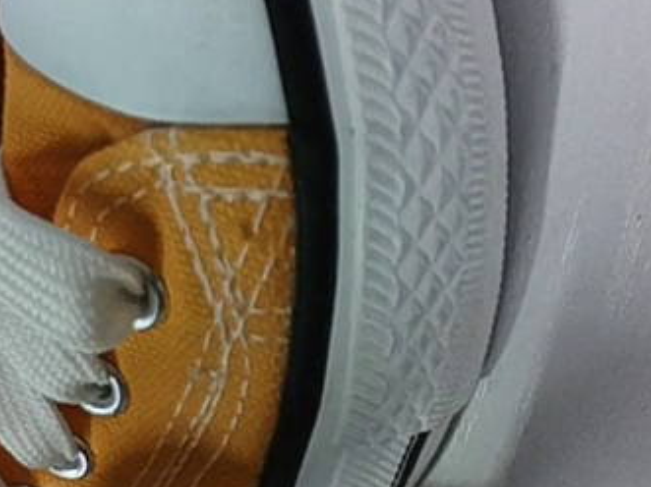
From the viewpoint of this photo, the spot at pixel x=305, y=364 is 6.6 cm away.
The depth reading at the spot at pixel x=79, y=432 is 8.3 cm.
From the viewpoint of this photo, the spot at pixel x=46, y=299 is 7.0 cm away.
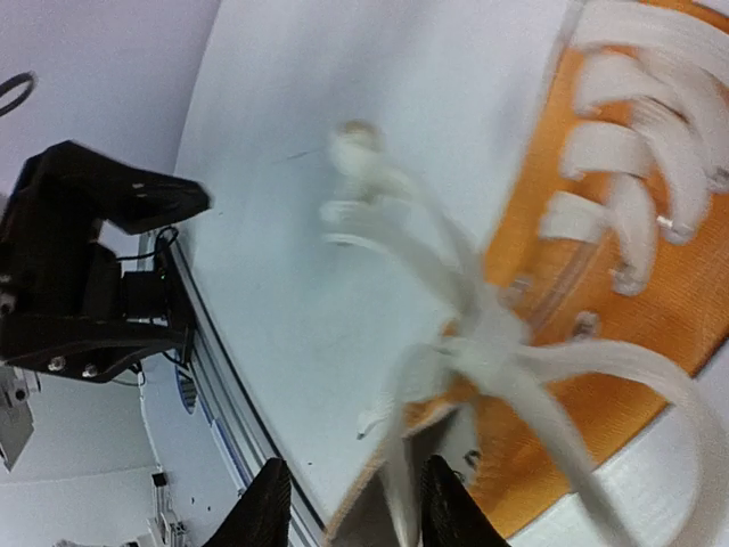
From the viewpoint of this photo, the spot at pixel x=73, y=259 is 15.7 cm away.
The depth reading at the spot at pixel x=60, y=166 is 13.5 cm.
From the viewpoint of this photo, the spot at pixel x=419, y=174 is 18.0 cm away.
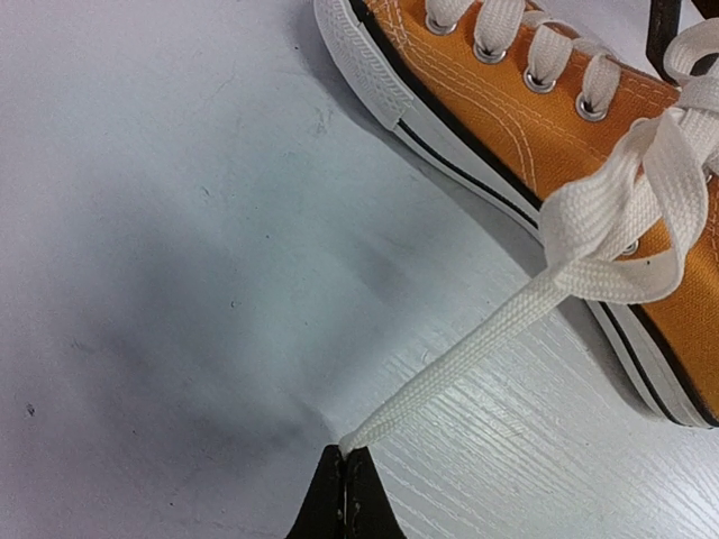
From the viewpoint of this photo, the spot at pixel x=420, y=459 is 10.9 cm away.
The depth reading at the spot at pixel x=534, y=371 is 11.7 cm.
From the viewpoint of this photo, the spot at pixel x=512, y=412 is 11.4 cm away.
